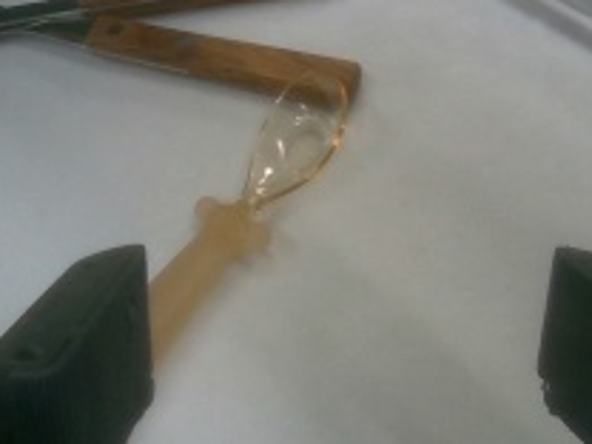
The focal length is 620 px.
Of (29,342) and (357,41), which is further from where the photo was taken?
(357,41)

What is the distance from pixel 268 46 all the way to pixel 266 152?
3.7 centimetres

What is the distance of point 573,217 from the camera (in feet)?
0.587

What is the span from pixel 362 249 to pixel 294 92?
0.057m

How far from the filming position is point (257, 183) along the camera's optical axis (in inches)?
7.63

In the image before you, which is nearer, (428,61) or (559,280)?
(559,280)

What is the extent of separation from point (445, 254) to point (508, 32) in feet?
0.285

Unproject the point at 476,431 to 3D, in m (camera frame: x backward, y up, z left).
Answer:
(-0.155, -0.053, -0.046)

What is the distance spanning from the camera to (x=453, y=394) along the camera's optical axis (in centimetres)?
16.0

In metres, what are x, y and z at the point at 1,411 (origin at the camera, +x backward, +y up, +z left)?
(-0.064, -0.020, 0.031)

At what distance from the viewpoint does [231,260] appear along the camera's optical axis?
0.602 feet

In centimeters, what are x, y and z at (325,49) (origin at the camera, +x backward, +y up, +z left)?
(-21.9, 6.0, -1.0)

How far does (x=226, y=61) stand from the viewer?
0.207 metres

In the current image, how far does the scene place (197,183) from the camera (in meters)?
0.199

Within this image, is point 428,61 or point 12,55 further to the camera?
point 12,55

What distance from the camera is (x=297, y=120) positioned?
0.202 meters

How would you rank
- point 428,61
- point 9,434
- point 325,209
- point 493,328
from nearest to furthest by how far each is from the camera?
point 9,434, point 493,328, point 325,209, point 428,61

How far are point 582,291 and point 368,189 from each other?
105mm

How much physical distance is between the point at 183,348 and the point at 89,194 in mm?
64

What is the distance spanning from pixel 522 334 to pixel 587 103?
3.17 inches

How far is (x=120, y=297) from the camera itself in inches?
3.36

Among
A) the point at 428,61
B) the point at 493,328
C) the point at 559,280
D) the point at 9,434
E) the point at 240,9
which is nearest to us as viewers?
the point at 9,434

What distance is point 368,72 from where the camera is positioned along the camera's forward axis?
21.2 cm
